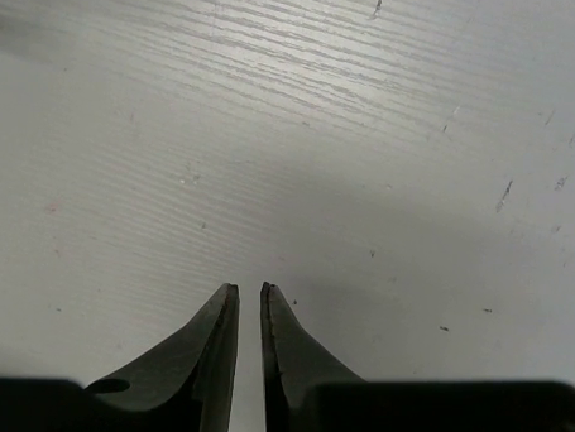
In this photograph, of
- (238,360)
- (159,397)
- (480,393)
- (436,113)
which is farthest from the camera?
(238,360)

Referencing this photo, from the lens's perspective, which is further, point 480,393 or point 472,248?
point 472,248

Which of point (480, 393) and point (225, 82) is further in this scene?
point (225, 82)

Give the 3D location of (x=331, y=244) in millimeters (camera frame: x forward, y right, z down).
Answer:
(236, 21, 14)

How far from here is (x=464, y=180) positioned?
8.95 inches

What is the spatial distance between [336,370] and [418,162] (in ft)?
0.521

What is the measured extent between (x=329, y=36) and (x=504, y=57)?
76 mm

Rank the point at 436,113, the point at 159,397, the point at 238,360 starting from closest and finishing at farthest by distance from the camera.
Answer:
1. the point at 159,397
2. the point at 436,113
3. the point at 238,360

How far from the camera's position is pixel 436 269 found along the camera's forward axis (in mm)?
235

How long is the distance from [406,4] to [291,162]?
0.083 metres

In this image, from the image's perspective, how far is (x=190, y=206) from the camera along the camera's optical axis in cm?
23.7

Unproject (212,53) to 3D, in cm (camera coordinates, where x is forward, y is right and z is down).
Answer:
(22.4, -3.4, -7.3)

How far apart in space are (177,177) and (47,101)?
0.234 ft

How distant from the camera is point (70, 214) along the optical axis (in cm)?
24.1

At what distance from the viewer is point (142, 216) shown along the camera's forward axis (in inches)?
9.41

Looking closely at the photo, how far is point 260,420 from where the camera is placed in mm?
254

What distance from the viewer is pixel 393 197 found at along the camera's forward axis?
0.757 feet

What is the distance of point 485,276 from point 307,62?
128 mm

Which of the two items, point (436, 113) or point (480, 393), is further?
point (436, 113)

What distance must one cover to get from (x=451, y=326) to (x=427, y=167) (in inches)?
3.08

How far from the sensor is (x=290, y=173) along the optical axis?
23.1 cm

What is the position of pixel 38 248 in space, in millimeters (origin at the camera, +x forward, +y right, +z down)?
(245, -126, 16)

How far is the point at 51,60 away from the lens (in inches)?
9.00
